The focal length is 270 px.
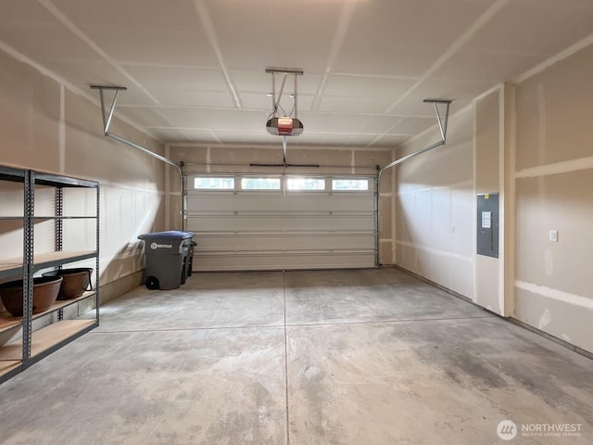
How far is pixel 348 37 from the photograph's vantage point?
228cm

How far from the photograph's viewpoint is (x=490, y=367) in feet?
7.21

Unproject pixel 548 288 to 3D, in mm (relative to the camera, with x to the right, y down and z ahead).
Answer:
(2488, 655, 2678)

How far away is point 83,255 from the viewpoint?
111 inches

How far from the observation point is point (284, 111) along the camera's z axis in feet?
13.1

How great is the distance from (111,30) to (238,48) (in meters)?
1.00

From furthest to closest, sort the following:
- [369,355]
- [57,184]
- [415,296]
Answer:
[415,296] > [57,184] > [369,355]

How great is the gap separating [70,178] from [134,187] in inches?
82.1

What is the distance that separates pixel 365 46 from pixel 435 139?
2844 mm

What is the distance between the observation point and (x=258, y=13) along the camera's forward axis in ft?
6.59

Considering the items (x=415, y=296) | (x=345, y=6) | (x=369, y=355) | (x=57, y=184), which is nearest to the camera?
(x=345, y=6)

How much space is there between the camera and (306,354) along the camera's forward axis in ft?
7.87

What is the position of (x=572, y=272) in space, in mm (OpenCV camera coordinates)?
(2508, 451, 2463)

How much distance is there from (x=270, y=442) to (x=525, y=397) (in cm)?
174

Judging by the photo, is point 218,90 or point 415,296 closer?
point 218,90

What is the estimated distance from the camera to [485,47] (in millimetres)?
2404

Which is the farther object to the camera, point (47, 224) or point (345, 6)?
point (47, 224)

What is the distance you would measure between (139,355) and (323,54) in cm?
321

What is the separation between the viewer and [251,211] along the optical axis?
20.0ft

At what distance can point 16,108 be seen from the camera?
252 centimetres

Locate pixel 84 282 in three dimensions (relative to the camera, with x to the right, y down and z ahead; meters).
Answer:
(-2.28, 0.64, 2.92)

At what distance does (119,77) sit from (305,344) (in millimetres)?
3449

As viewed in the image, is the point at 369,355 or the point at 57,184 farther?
the point at 57,184
